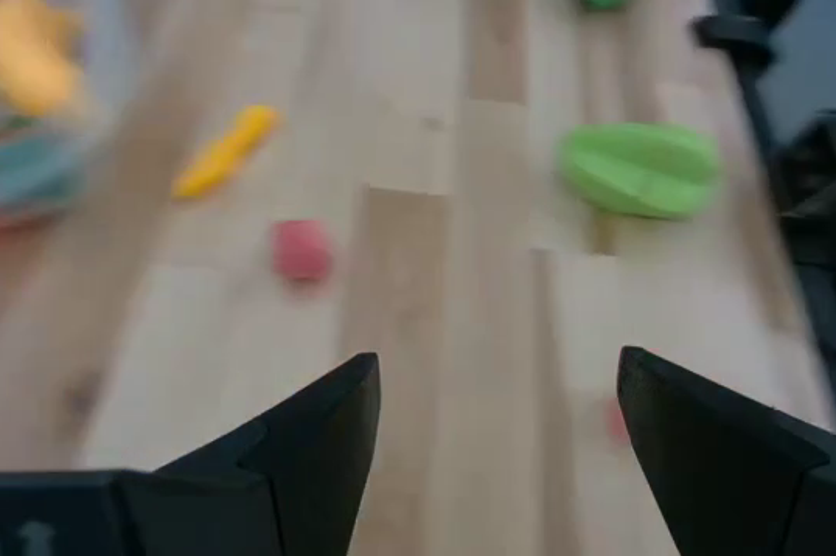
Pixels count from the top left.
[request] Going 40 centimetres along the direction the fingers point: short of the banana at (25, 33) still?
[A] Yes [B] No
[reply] [B]
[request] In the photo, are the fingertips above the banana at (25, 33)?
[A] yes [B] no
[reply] [B]
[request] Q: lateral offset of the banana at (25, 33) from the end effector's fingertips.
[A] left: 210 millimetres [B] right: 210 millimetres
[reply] [A]
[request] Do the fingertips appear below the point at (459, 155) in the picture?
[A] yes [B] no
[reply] [A]
